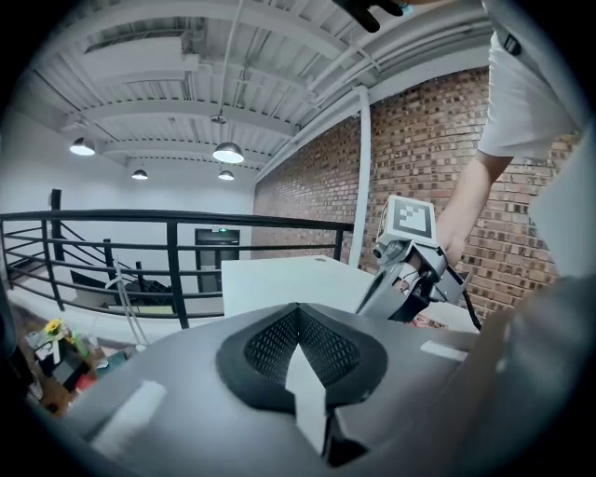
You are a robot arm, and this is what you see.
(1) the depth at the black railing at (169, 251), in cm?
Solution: It's 69.4 cm away.
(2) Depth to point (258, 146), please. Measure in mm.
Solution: That's 3590 mm.
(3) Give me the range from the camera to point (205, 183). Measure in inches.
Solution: Close to 166.3 in.
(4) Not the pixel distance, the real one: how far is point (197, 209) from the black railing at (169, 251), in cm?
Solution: ~457.3 cm
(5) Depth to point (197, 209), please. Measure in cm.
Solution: I'd estimate 425.2 cm.
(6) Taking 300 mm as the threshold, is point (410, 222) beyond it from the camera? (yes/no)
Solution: no
